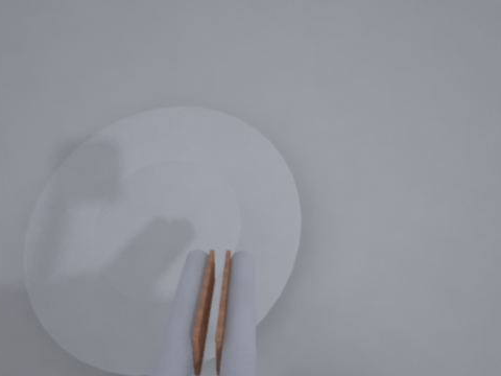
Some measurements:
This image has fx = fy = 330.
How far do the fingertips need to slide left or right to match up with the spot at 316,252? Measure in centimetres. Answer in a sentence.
Compared with the fingertips, the spot at 316,252 sits off to the side by 5.3 cm to the right.
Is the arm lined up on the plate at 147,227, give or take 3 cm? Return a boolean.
False
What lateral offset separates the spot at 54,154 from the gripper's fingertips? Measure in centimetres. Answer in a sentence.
Laterally, the spot at 54,154 lies away from the gripper tips by 14.3 cm to the left.
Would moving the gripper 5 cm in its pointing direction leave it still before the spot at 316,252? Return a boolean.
True
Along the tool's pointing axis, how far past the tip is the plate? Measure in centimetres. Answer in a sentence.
The plate lies ahead of the gripper tips, along the gripper axis, by 9.0 cm.
